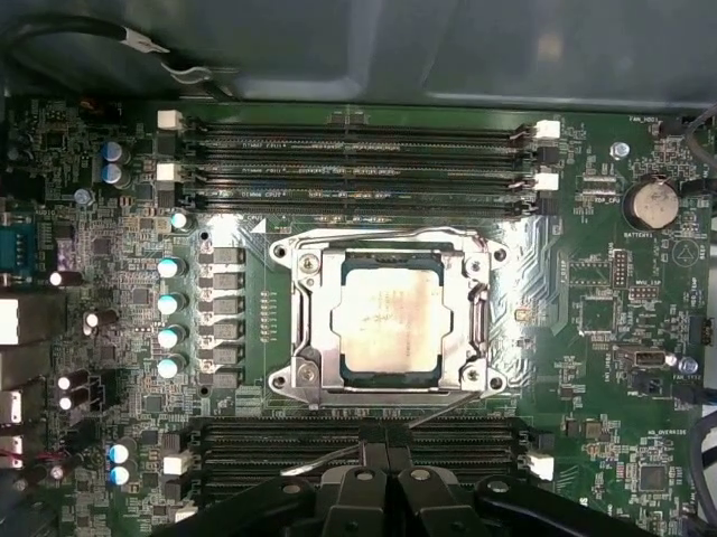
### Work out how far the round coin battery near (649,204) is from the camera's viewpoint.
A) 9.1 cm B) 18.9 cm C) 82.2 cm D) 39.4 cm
B)

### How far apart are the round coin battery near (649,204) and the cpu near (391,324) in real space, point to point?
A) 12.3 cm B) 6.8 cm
A)

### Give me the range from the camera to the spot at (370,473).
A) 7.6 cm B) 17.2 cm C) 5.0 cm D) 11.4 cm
D)

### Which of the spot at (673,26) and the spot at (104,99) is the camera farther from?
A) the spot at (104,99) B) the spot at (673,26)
A)

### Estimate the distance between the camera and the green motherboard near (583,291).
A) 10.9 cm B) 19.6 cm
B)

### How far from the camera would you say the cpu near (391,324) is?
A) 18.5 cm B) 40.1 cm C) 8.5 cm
A)

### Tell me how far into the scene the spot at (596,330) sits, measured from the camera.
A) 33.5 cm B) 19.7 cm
B)

